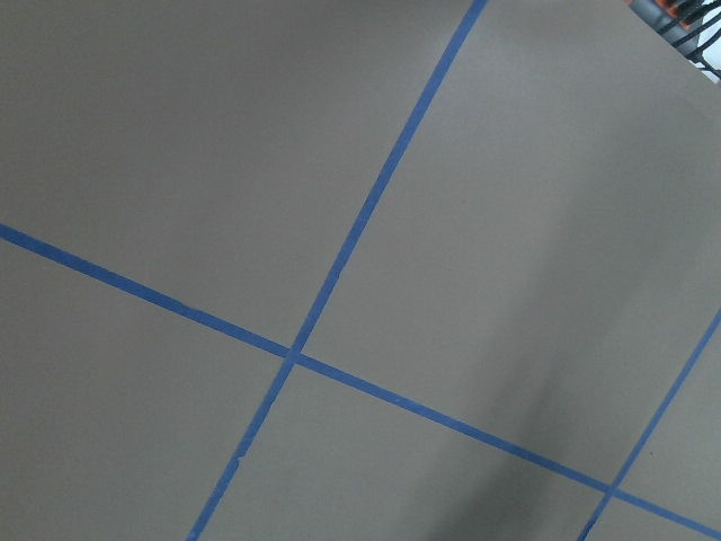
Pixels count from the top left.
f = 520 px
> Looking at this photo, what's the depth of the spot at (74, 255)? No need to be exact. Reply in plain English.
The spot at (74, 255) is at a depth of 39 cm.
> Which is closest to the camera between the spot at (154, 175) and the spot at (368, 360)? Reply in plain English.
Out of the spot at (154, 175) and the spot at (368, 360), closest to the camera is the spot at (154, 175).
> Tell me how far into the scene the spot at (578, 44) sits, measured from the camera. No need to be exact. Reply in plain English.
The camera sees the spot at (578, 44) at a depth of 45 cm.
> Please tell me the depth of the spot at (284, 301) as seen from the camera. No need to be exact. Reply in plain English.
The z-distance from the camera to the spot at (284, 301) is 43 cm.
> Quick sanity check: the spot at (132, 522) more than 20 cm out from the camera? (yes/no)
Yes
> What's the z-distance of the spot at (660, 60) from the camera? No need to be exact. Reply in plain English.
Looking through the camera, the spot at (660, 60) is about 47 cm away.
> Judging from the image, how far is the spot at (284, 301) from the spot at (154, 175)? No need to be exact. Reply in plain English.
Measured point to point, the spot at (284, 301) and the spot at (154, 175) are 14 cm apart.
